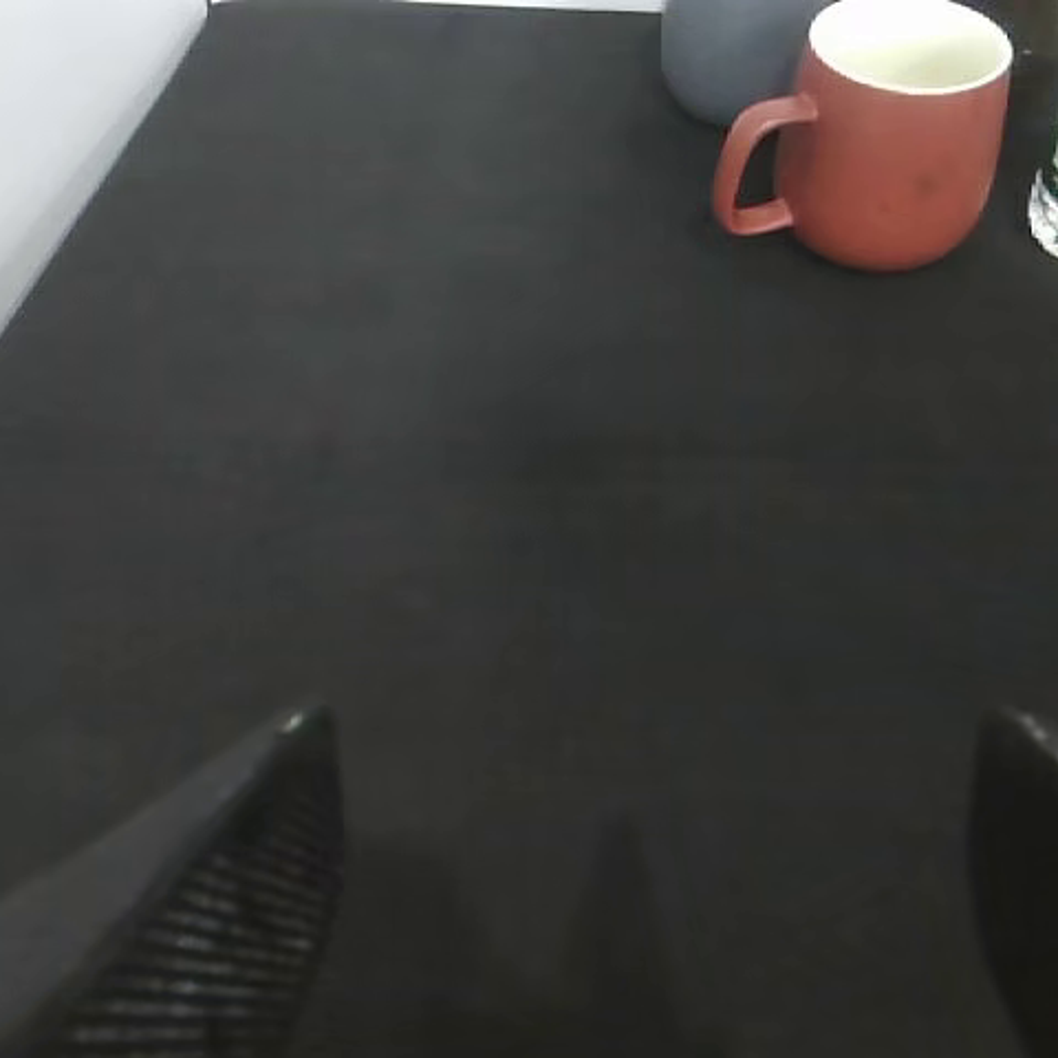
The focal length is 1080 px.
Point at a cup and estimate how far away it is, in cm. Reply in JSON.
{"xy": [887, 120], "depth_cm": 39.9}
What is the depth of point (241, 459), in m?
0.38
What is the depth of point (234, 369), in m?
0.41
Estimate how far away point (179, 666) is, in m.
0.32
